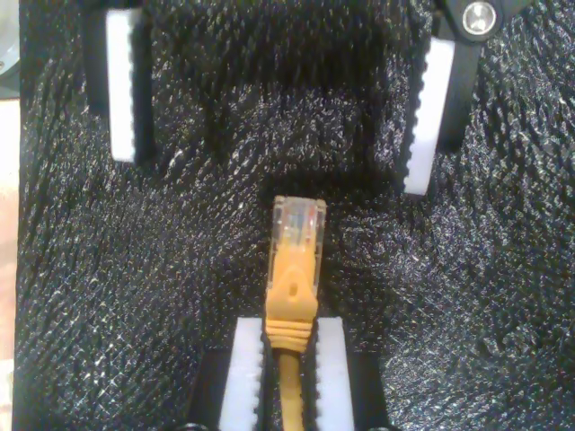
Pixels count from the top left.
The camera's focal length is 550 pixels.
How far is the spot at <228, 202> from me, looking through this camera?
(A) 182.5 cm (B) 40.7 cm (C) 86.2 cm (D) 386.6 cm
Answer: (B)
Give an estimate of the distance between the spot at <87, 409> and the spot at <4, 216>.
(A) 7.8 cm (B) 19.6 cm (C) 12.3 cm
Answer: (B)
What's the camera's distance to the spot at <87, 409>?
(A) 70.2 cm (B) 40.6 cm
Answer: (B)
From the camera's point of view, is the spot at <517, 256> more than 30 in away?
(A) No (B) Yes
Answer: (A)
